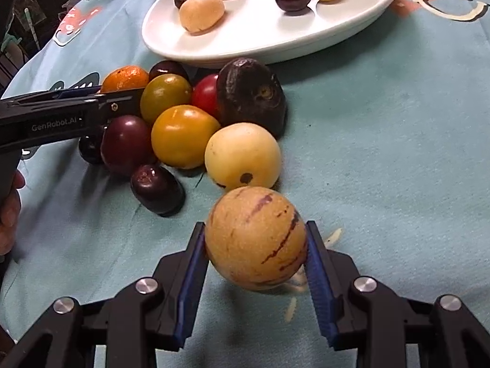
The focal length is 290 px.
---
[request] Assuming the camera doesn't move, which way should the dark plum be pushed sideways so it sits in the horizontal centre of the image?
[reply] right
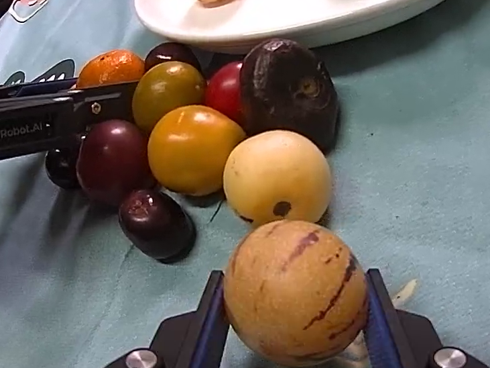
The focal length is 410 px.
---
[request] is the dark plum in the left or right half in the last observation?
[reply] left
